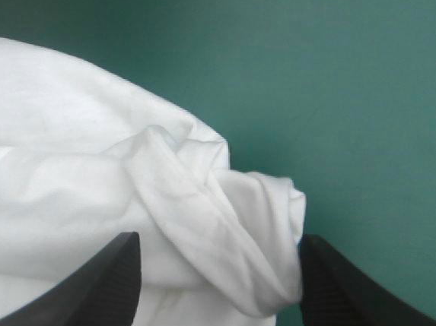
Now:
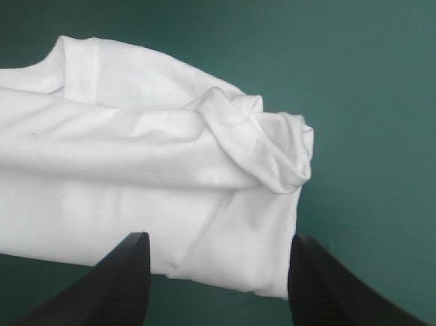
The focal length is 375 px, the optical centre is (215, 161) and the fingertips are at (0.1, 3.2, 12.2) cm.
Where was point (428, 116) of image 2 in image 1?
out of view
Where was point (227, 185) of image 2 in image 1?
[170, 284]
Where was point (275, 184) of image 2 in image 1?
[245, 300]
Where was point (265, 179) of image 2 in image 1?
[230, 292]
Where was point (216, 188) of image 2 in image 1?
[154, 286]
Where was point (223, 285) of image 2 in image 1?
out of view
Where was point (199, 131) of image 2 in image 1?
[126, 203]
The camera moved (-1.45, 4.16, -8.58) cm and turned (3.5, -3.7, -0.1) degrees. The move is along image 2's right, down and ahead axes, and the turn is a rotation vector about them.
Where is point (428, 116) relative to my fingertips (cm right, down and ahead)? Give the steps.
In image 1: out of view, so can't triangulate
Estimated depth ≈ 24.3 cm
Right of the camera = (x - centre x) * depth / focal length = (428 - 215) * 24.3 / 375 = 13.8 cm
Down from the camera = (y - centre y) * depth / focal length = (116 - 161) * 24.3 / 375 = -2.9 cm
From the fingertips = (right, down, depth) - fingertips = (13.8, -2.9, 24.3) - (0.1, 3.2, 12.2) = (13.7, -6.1, 12.1) cm
Between the fingers? no
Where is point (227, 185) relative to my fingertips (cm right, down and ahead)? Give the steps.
In image 1: (170, 284)
Lens distortion: small
Without the rotation = (170, 284) rotated by (-3.5, 3.7, 0.1) degrees = (193, 309)
Shift in y = 309 - 185 = 124 px
Pixels from centre = 309 - 161 = 148 px
Depth = (focal length * move down - pixels from centre * move ahead) / shift = (375 * 4.16 - 148 * (-8.58)) / 124 = (1560 - (-1269.84)) / 124 = 2829.84 / 124 = 22.8 cm
Right of the camera = (x - centre x) * depth / focal length = (227 - 215) * 22.8 / 375 = 0.7 cm
Down from the camera = (y - centre y) * depth / focal length = (185 - 161) * 22.8 / 375 = 1.5 cm
From the fingertips = (right, down, depth) - fingertips = (0.7, 1.5, 22.8) - (0.1, 3.2, 12.2) = (0.6, -1.7, 10.6) cm
Between the fingers? no
